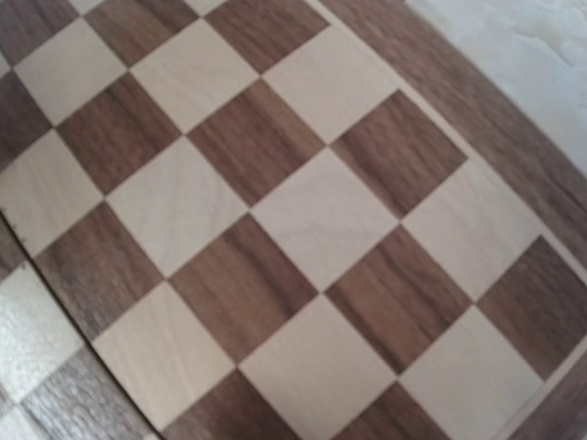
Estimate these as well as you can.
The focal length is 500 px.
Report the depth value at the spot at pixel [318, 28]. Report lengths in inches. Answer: 6.1 inches
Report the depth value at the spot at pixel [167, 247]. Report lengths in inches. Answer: 5.4 inches
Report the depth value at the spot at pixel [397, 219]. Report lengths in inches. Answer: 5.5 inches
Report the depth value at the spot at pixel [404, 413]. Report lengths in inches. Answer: 4.9 inches
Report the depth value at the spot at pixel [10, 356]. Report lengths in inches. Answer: 5.1 inches
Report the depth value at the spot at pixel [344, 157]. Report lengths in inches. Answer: 5.7 inches
